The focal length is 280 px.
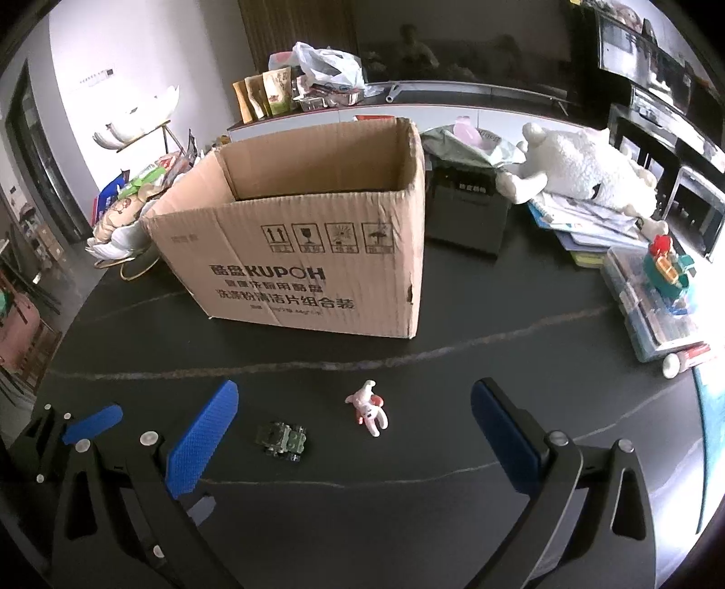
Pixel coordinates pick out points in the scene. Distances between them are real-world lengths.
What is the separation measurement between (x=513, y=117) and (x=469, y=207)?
1070 mm

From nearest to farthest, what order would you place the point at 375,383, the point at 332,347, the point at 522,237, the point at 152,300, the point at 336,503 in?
the point at 336,503 → the point at 375,383 → the point at 332,347 → the point at 522,237 → the point at 152,300

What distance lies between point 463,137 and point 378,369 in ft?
1.03

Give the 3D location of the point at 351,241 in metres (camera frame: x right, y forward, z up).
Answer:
(-0.002, 0.163, 0.032)

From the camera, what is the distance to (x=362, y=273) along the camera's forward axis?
184 millimetres

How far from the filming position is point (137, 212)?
1.080 feet

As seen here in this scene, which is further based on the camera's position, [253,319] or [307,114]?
[307,114]

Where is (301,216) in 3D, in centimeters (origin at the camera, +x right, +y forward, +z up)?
(-3.1, 15.4, 4.5)

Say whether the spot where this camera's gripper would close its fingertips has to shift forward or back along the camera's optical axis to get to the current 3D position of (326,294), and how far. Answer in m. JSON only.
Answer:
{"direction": "forward", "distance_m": 0.082}

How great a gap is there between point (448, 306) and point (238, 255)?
7.73 inches

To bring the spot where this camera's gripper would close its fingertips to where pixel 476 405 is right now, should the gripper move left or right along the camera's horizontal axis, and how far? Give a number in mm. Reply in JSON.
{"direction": "right", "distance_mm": 49}

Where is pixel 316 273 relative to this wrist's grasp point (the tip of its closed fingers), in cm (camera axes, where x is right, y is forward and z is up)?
(-2.8, 6.4, 5.1)

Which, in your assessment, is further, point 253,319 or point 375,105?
point 375,105

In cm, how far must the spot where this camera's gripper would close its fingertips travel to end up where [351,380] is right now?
10.8

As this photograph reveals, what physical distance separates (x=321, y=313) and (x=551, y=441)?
0.20m

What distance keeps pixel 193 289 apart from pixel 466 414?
27.9 centimetres

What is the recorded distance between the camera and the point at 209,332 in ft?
0.94

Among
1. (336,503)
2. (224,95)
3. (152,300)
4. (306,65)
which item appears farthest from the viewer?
(224,95)

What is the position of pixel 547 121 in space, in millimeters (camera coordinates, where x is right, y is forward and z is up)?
(867, 847, 786)

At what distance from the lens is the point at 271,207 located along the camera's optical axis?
15.2cm

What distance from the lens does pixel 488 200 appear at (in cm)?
29.9

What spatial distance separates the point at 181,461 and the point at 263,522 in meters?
0.16

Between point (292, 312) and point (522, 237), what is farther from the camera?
point (522, 237)

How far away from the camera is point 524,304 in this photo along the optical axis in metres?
0.25

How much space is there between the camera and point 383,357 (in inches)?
9.47

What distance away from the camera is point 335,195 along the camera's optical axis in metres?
0.14

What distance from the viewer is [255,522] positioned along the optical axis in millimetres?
155
